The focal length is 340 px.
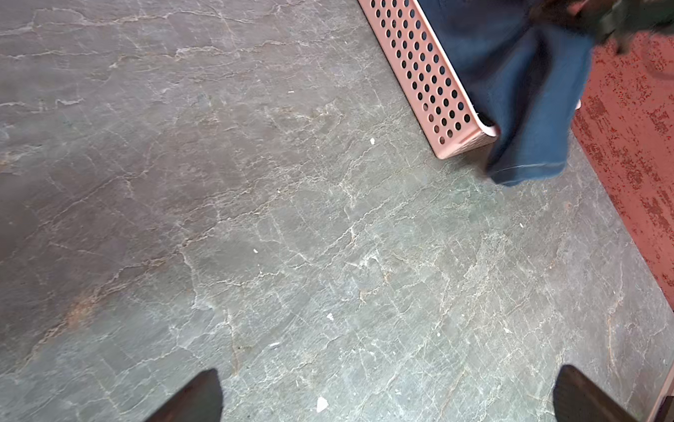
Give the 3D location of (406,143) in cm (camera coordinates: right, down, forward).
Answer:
(8.5, -7.6, 39.5)

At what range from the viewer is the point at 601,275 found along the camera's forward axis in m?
0.46

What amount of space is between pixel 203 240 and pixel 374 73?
268 mm

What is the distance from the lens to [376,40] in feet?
1.43

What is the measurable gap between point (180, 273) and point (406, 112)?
29.2 centimetres

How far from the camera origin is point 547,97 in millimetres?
324

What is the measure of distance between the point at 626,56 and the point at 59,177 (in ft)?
2.57

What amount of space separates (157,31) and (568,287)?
540mm

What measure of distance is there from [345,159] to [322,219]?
7.0 cm

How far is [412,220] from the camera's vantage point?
35.9 cm

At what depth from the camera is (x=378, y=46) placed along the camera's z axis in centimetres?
43.3

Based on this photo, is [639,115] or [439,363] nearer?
[439,363]

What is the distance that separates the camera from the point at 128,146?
0.922 feet

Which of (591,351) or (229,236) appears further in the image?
(591,351)

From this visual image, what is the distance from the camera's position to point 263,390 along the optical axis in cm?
25.9

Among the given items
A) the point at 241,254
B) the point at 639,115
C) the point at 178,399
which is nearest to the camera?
the point at 178,399

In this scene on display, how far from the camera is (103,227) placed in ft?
0.85

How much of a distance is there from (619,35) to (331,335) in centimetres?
39.2

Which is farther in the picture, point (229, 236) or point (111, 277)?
point (229, 236)

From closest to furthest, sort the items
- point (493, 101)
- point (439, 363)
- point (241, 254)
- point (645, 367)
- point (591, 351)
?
point (241, 254) → point (439, 363) → point (493, 101) → point (591, 351) → point (645, 367)

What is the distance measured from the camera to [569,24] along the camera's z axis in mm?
325

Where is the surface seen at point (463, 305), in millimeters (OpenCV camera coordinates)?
(135, 94, 346)

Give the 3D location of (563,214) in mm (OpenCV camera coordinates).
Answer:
(348, 5, 472)
